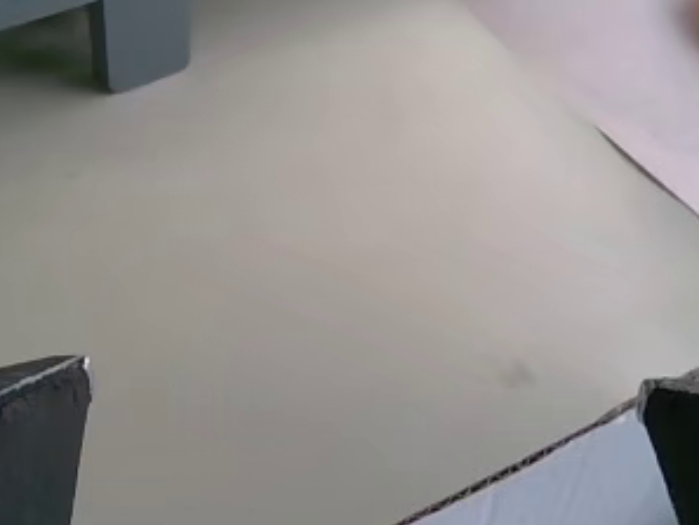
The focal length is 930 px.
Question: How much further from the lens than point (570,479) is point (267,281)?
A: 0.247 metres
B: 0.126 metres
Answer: B: 0.126 metres

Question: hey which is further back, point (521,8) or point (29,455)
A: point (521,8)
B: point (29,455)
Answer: A: point (521,8)

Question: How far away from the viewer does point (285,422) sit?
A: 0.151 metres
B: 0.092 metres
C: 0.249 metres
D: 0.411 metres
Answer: C: 0.249 metres

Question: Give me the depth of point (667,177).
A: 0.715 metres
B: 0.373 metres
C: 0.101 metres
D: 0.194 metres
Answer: B: 0.373 metres

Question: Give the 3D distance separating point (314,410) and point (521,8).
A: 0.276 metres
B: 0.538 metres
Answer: A: 0.276 metres

